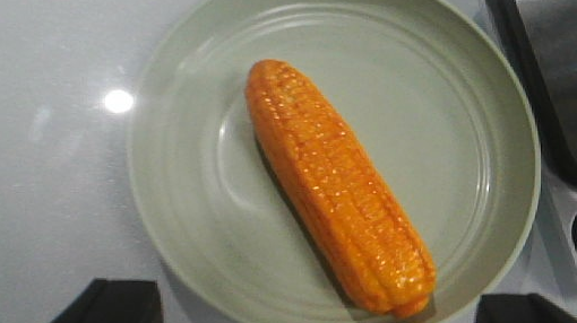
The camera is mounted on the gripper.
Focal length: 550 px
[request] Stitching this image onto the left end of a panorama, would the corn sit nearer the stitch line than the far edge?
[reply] Yes
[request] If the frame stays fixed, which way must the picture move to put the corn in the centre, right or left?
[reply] Left
